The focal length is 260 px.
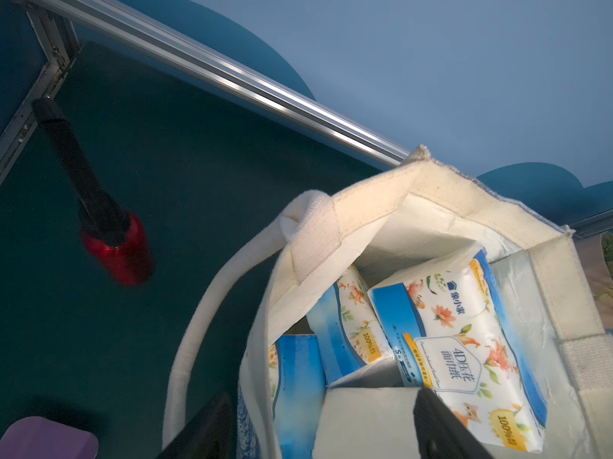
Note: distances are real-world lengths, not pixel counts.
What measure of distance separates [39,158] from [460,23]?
0.535 metres

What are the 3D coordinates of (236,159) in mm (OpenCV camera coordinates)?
(-110, -102, 423)

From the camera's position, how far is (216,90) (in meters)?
0.446

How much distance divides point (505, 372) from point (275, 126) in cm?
45.1

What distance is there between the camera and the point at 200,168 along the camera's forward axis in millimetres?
396

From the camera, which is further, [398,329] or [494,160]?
[494,160]

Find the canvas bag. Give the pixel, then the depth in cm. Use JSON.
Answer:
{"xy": [430, 187], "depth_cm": 17.2}

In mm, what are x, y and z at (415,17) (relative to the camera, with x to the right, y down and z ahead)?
(138, -249, 329)

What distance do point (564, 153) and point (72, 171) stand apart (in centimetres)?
71.2

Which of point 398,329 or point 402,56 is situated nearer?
point 398,329

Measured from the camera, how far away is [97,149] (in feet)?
1.171

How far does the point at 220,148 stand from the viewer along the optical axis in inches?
16.50

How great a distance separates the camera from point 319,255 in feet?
0.464

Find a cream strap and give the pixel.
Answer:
(199, 318)

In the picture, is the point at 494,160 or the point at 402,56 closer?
the point at 402,56

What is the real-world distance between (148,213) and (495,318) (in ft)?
1.304

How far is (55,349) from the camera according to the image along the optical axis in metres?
0.271

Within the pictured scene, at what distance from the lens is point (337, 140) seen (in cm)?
46.9

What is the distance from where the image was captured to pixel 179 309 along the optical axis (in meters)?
0.320
